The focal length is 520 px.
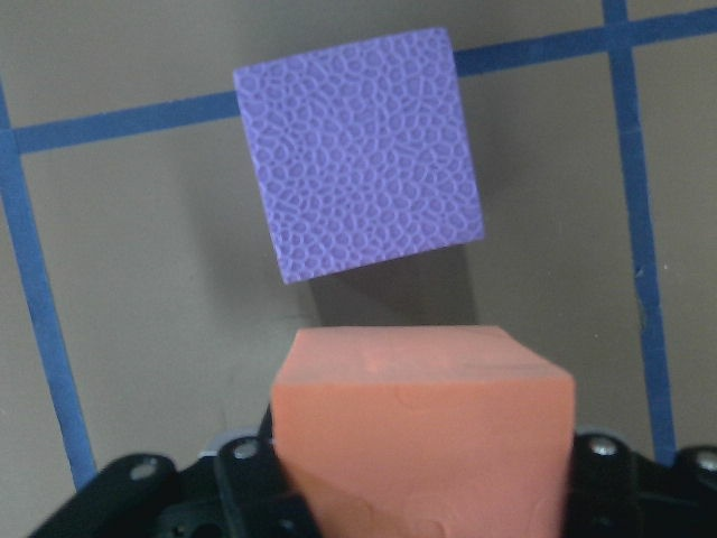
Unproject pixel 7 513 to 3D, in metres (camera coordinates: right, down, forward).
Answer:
(-0.147, 0.101, 0.213)

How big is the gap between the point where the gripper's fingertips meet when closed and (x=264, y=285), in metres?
0.079

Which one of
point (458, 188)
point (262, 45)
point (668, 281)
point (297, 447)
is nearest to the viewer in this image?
point (297, 447)

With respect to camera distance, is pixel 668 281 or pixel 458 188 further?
pixel 668 281

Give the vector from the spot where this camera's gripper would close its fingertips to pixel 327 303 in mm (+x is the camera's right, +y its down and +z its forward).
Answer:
(-28, -24, 52)

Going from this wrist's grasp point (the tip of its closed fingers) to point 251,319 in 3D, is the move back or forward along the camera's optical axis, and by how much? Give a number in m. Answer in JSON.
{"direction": "forward", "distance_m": 0.051}

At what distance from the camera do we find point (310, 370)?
113 mm

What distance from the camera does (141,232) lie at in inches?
8.03

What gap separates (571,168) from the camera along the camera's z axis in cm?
21.2

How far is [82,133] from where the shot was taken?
19.9 centimetres

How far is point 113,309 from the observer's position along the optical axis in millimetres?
207

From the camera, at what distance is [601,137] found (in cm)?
21.1

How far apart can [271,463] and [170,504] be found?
0.062 feet

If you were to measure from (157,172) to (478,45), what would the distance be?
0.440 feet

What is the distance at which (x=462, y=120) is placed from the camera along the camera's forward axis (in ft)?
0.472

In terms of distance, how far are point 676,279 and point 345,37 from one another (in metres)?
0.168

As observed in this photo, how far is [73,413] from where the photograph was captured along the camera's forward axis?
0.210 m

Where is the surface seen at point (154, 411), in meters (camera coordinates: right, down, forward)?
(-0.087, 0.059, 0.212)

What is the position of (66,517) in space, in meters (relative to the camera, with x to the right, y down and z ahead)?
(-0.051, 0.042, 0.088)

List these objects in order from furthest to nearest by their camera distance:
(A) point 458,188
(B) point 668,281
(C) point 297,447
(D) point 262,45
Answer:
(B) point 668,281
(D) point 262,45
(A) point 458,188
(C) point 297,447

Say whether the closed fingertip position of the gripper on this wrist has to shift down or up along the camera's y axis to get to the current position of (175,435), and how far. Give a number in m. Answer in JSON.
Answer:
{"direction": "down", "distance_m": 0.030}

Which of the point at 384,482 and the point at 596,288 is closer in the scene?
the point at 384,482

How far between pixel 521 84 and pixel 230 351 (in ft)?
0.516

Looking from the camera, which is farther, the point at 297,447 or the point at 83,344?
the point at 83,344

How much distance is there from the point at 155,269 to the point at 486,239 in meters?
0.133

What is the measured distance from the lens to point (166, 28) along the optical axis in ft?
0.644
